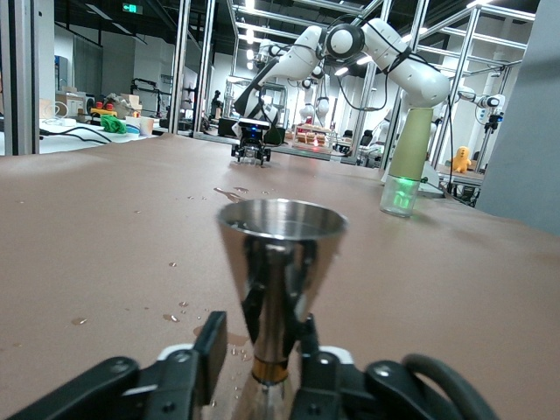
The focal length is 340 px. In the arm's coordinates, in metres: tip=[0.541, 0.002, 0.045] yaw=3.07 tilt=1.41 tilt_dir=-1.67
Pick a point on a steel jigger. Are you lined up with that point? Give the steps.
Steel jigger: at (280, 279)
Spot straight below the gripper: (261, 342)
Offset right in the picture: about 0.002 m
Offset up in the picture: about -0.040 m, after correcting for the viewing angle (in raw pixels, the point is above the landing spot)
Picture right, in the arm's axes = (cos(yaw), sin(yaw)) = (cos(3.07), sin(3.07)) = (-0.997, 0.072)
Picture up, in the arm's axes = (-sin(yaw), cos(yaw)) = (-0.072, -0.997)
Move = offset right * picture right + offset up * picture up = 0.002 * (-0.997, 0.072) + (-0.040) * (-0.072, -0.997) = (0.001, 0.040) m
New position = tip + move = (0.541, 0.002) + (0.001, 0.040) = (0.542, 0.042) m
Distance to move = sqrt(0.001^2 + 0.040^2) = 0.040 m
Lined up (within 0.02 m)? 0.040 >= 0.02, so no
